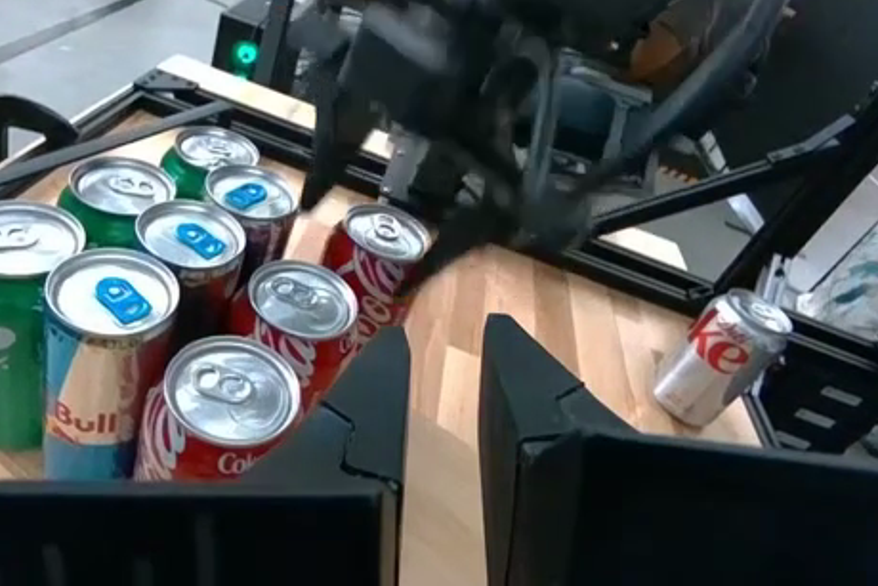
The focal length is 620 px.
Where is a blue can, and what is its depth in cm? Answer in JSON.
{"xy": [111, 289], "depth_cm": 25.5}
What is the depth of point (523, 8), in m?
0.229
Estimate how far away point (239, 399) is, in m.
0.241
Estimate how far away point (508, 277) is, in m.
0.683
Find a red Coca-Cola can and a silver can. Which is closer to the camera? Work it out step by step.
Red Coca-Cola can: at (222, 407), depth ≈ 23.6 cm
Silver can: at (739, 331), depth ≈ 51.2 cm
Compare the depths: 23.6 < 51.2
Answer: red Coca-Cola can
